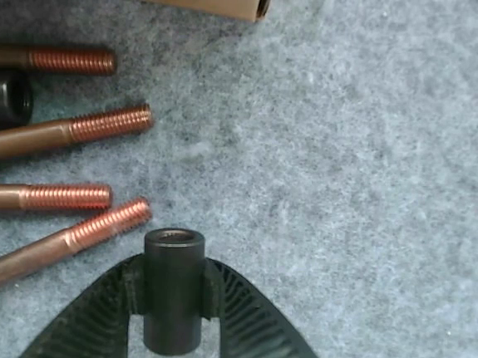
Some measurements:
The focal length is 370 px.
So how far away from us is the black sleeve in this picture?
11.2 cm
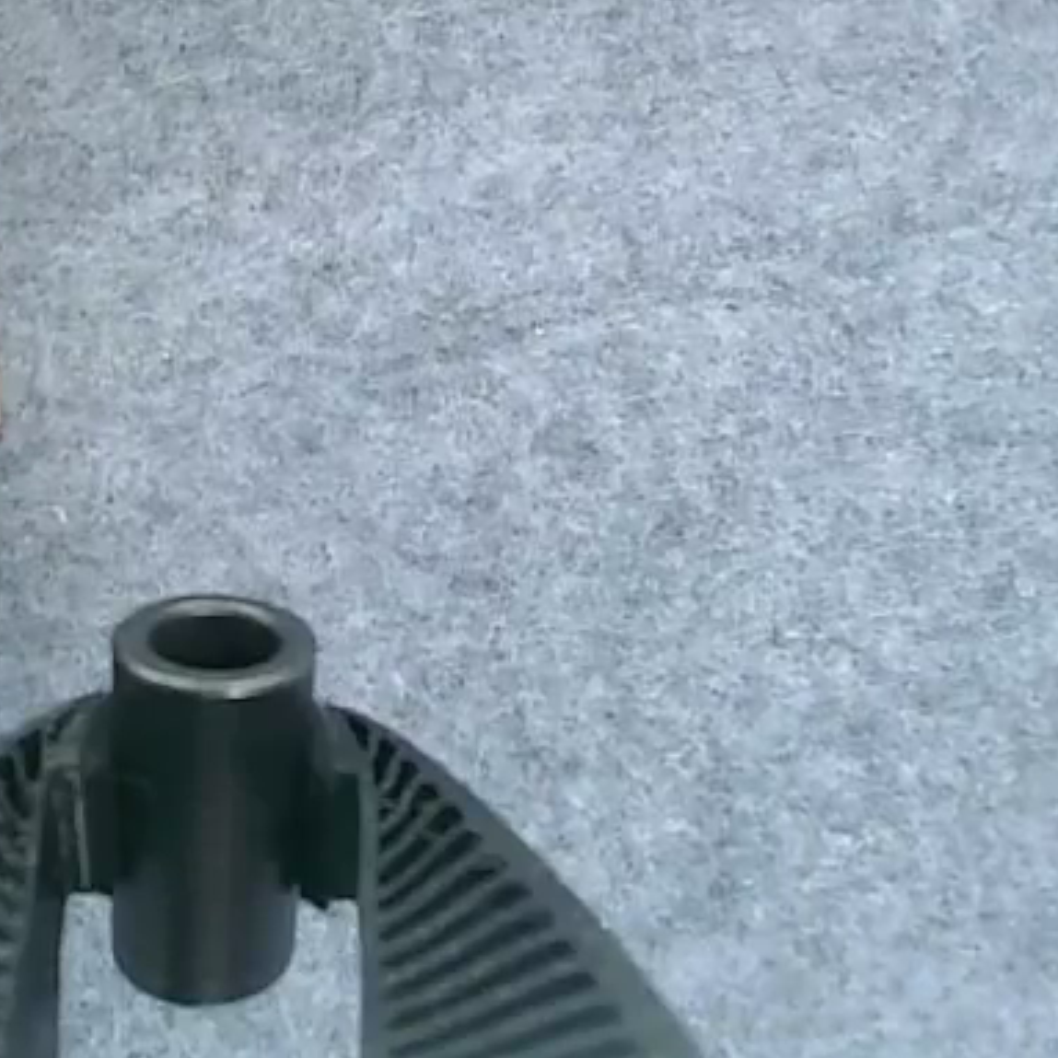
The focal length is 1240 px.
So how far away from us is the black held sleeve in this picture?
11.3 cm
